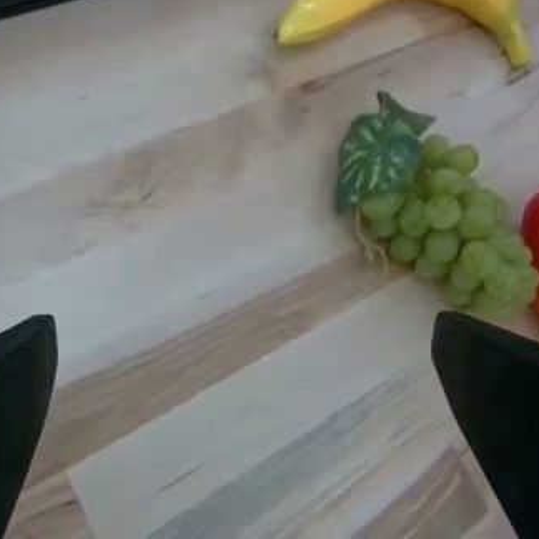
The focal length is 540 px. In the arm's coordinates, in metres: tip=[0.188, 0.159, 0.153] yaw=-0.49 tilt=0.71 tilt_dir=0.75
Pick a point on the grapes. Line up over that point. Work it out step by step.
Grapes: pixel (441, 213)
Going straight down, the gripper lands at: (126, 386)
Gap right in the picture: about 0.154 m
Gap up in the picture: about 0.087 m
Picture right, in the arm's axes = (cos(yaw), sin(yaw)) = (cos(-0.49), sin(-0.49)) = (0.882, -0.471)
Picture up, in the arm's axes = (-sin(yaw), cos(yaw)) = (0.471, 0.882)
Move = gap right * picture right + gap up * picture up = 0.154 * (0.882, -0.471) + 0.087 * (0.471, 0.882) = (0.177, 0.004) m
Target = tip + move = (0.188, 0.159) + (0.177, 0.004) = (0.365, 0.163) m
Distance to move = sqrt(0.177^2 + 0.004^2) = 0.177 m
Lined up before the move (within 0.02 m)? 0.177 >= 0.02, so no
